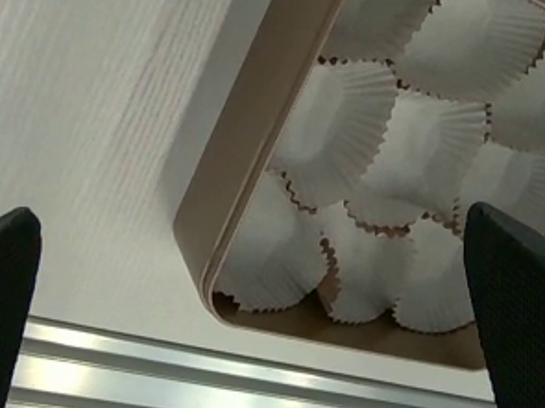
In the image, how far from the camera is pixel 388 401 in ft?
1.56

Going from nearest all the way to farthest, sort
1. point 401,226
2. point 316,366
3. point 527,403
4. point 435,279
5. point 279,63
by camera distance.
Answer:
point 527,403 → point 279,63 → point 401,226 → point 435,279 → point 316,366

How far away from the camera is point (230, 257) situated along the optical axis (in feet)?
1.20

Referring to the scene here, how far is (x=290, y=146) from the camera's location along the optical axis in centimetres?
35.8

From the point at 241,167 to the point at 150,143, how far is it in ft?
0.17

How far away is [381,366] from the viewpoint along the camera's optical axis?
45.9 centimetres

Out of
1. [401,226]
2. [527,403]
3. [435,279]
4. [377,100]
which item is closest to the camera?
[527,403]

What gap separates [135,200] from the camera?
0.35 meters

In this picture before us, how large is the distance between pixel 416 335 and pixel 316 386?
0.244ft

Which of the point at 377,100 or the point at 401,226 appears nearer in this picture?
the point at 377,100

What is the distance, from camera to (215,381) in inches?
16.48

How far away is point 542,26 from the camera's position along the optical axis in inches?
13.70

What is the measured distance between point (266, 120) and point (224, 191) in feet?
0.13

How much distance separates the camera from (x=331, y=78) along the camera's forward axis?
34.8 cm

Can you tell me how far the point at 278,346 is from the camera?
0.42 m

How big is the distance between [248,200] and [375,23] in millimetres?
105

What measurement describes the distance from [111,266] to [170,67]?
0.346ft

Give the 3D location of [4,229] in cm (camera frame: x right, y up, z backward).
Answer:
(-4.9, -0.5, -13.3)

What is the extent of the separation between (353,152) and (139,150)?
101mm

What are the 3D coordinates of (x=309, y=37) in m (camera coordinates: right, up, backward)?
(0.014, 0.066, -0.283)

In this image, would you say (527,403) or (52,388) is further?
(52,388)

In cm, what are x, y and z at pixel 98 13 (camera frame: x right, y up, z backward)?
(-7.4, 8.1, -30.0)

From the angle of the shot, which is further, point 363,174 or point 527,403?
point 363,174
